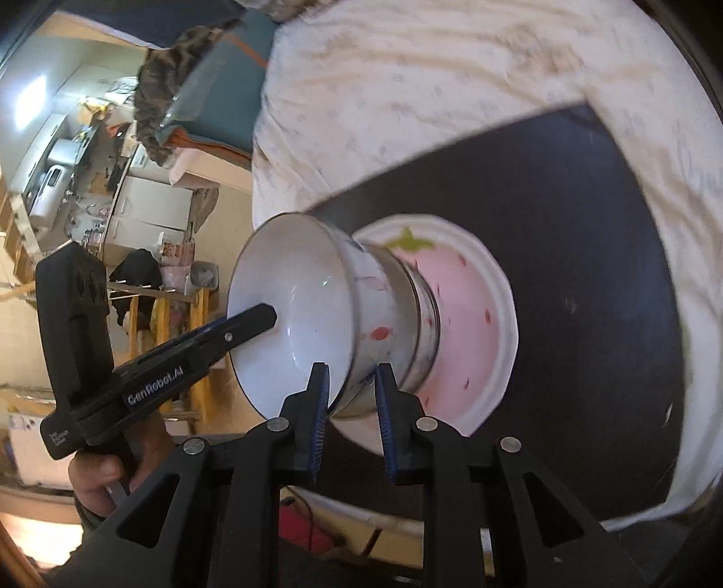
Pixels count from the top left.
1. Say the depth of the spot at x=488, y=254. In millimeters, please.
176 millimeters.
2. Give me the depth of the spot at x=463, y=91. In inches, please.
10 inches.
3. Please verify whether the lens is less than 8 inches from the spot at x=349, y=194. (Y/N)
N.
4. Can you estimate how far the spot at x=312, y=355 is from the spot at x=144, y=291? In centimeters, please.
146 centimeters.
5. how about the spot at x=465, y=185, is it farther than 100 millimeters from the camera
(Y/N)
Y.
